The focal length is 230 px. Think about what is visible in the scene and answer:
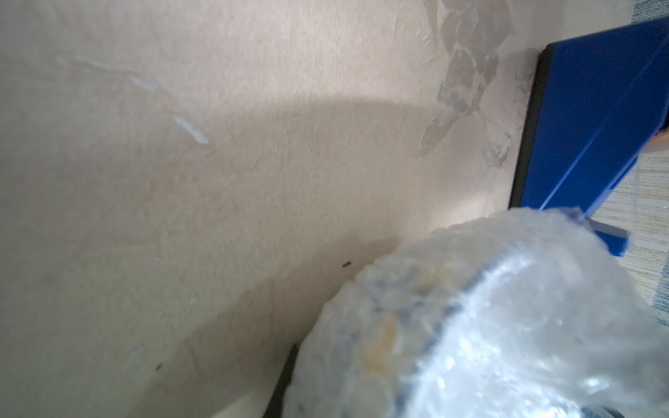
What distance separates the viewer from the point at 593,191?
0.610 ft

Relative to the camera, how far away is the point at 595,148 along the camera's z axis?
7.02 inches

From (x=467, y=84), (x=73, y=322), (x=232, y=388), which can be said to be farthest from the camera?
(x=467, y=84)

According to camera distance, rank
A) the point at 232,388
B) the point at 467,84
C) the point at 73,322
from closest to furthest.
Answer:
1. the point at 73,322
2. the point at 232,388
3. the point at 467,84

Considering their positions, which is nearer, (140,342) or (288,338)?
(140,342)

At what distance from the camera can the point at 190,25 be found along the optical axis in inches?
2.26

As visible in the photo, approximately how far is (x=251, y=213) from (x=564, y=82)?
254 millimetres

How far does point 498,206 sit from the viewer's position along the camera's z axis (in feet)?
0.638

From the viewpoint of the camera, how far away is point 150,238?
6.2 cm

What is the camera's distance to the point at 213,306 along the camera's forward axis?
7.5cm

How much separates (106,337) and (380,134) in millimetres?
108

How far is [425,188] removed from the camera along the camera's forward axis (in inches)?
5.05

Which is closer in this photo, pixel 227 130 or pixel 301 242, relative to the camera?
pixel 227 130

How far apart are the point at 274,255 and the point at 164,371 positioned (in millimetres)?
45

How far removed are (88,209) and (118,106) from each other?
0.93 inches

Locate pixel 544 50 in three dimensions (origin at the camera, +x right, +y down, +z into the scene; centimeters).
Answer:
(16.7, -11.1, 17.9)

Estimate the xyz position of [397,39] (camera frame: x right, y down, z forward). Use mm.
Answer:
(29, -63, 95)

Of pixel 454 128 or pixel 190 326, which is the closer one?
pixel 190 326

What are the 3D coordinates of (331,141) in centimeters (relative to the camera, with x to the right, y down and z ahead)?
(0.2, -2.2, 8.7)

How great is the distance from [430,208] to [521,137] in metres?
0.125

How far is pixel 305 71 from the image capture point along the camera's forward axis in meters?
0.076

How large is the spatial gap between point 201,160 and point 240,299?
1.74 inches

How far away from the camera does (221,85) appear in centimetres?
6.4
